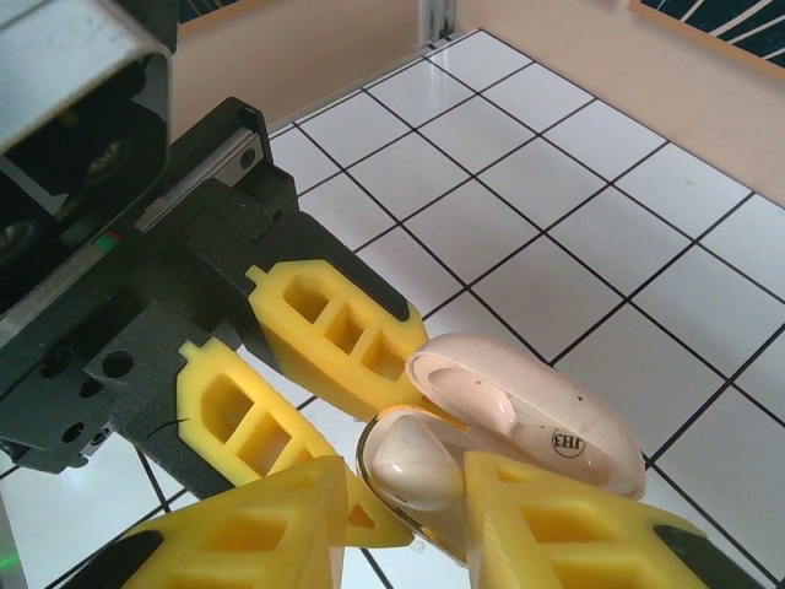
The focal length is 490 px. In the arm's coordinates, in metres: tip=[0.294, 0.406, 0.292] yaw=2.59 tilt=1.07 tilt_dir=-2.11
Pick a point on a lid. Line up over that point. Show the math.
Lid: at (510, 398)
Spot straight below the gripper: (402, 478)
Error right in the image ≈ 0.022 m
Error up in the image ≈ 0.014 m
Image right, in the arm's axes = (cos(yaw), sin(yaw)) = (cos(2.59), sin(2.59)) = (-0.852, 0.524)
Image up, in the arm's axes = (-sin(yaw), cos(yaw)) = (-0.524, -0.852)
Move = error right × image right + error up × image up = 0.022 × (-0.852, 0.524) + 0.014 × (-0.524, -0.852) = (-0.026, 0.000) m
Target = tip + move = (0.294, 0.406) + (-0.026, 0.000) = (0.268, 0.406) m
Length of the move = √((-0.026)² + 0.000²) = 0.026 m
Already lined up (within 0.02 m)? 0.026 ≥ 0.02, so no
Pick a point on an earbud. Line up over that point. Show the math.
Earbud: at (415, 471)
Spot straight below the gripper: (402, 478)
Error right in the image ≈ 0.003 m
Error up in the image ≈ 0.001 m
Image right, in the arm's axes = (cos(yaw), sin(yaw)) = (cos(2.59), sin(2.59)) = (-0.852, 0.524)
Image up, in the arm's axes = (-sin(yaw), cos(yaw)) = (-0.524, -0.852)
Move = error right × image right + error up × image up = 0.003 × (-0.852, 0.524) + 0.001 × (-0.524, -0.852) = (-0.003, 0.001) m
Target = tip + move = (0.294, 0.406) + (-0.003, 0.001) = (0.291, 0.407) m
Length of the move = √((-0.003)² + 0.001²) = 0.003 m
Already lined up (within 0.02 m)? 0.003 < 0.02, so yes
